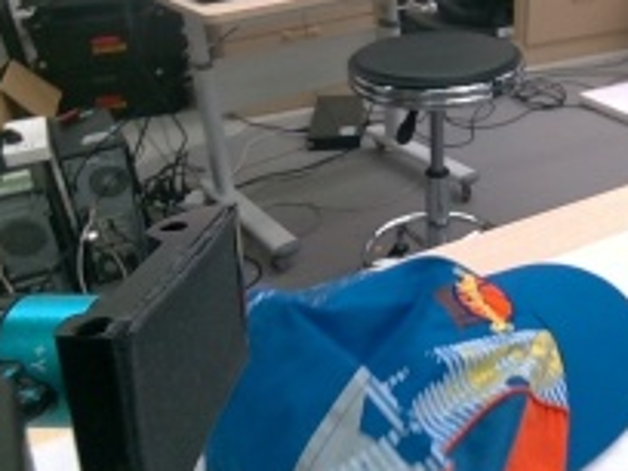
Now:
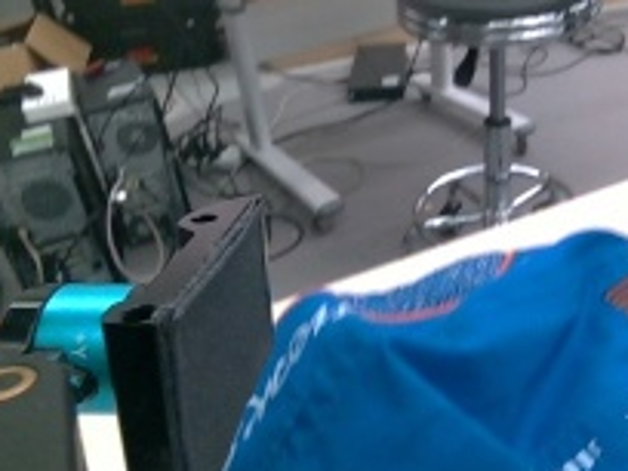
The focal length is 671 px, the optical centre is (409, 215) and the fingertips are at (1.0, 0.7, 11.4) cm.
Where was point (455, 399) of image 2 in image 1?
[329, 335]
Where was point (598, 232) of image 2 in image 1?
[434, 258]
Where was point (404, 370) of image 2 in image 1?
[300, 318]
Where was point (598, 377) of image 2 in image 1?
[416, 335]
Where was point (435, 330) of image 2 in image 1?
[319, 302]
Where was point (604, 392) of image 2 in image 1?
[417, 342]
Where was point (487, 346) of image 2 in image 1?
[347, 310]
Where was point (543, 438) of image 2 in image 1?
[381, 365]
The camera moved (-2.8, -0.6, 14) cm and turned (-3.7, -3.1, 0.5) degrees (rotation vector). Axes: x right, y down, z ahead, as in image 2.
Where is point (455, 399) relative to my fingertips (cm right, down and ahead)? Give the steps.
Same point in image 1: (329, 335)
Lens distortion: small
Without the rotation = (329, 335) rotated by (3.7, 3.1, -0.5) degrees = (367, 291)
Parallax in y = 291 - 399 = -108 px
Pixels from centre = 291 - 215 = 76 px
Depth = (focal length * move down - pixels from centre * move ahead) / parallax = (671 * (-0.6) - 76 * 14) / (-108) = (-402.6 - 1064) / (-108) = -1466.6 / (-108) = 13.6 cm
Right of the camera = (x - centre x) * depth / focal length = (455 - 409) * 13.6 / 671 = 0.9 cm
Down from the camera = (y - centre y) * depth / focal length = (399 - 215) * 13.6 / 671 = 3.7 cm
From the fingertips = (right, down, depth) - fingertips = (0.9, 3.7, 13.6) - (1.0, 0.7, 11.4) = (-0.1, 3.0, 2.2) cm
If I closed now, would that point be between the fingertips? no
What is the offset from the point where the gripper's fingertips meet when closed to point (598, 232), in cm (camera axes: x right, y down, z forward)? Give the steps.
Same point in image 1: (434, 258)
Lens distortion: small
Without the rotation = (434, 258) rotated by (3.7, 3.1, -0.5) degrees = (471, 214)
Parallax in x = 471 - 598 = -127 px
Pixels from centre = 471 - 409 = 62 px
Depth = (focal length * move right - pixels from centre * move ahead) / parallax = (671 * (-2.8) - 62 * 14) / (-127) = (-1878.8 - 868) / (-127) = -2746.8 / (-127) = 21.6 cm
Right of the camera = (x - centre x) * depth / focal length = (598 - 409) * 21.6 / 671 = 6.1 cm
Down from the camera = (y - centre y) * depth / focal length = (232 - 215) * 21.6 / 671 = 0.5 cm
From the fingertips = (right, down, depth) - fingertips = (6.1, 0.5, 21.6) - (1.0, 0.7, 11.4) = (5.1, -0.2, 10.2) cm
If I closed now, would that point be between the fingertips? no
